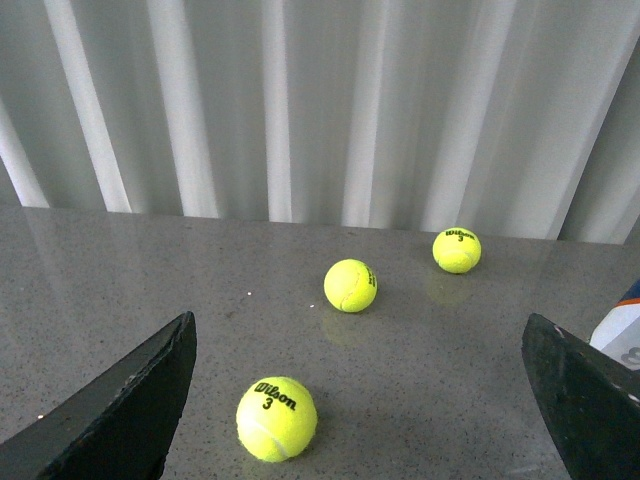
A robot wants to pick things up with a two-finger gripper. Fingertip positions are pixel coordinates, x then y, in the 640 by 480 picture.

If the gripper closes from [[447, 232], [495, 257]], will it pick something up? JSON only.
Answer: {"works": false, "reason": "slips"}

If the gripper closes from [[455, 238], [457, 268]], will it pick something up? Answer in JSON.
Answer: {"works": true}

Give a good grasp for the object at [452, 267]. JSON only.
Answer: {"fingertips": [[431, 239], [479, 265]]}

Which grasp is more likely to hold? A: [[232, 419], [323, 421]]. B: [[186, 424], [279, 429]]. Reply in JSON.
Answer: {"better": "A", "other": "finger_hits_object"}

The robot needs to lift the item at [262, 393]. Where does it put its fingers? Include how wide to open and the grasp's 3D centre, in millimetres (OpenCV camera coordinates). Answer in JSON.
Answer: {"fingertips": [[225, 424], [329, 420]], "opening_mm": 87, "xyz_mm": [-35, 150, 337]}

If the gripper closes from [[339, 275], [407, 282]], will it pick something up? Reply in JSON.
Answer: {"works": false, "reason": "slips"}

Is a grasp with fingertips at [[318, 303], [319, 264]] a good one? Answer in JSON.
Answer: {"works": false, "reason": "slips"}

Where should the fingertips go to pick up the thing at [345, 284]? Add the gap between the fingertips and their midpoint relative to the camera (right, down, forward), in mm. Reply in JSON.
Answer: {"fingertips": [[321, 295], [379, 285]], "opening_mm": 79, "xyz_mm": [40, 56, 499]}

